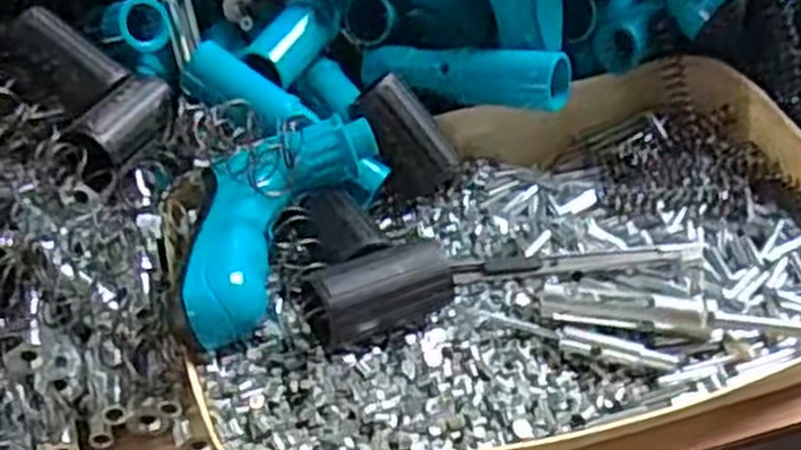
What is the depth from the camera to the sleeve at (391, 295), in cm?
38.9
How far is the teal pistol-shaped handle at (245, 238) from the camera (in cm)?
42.0
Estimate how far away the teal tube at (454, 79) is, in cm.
48.4
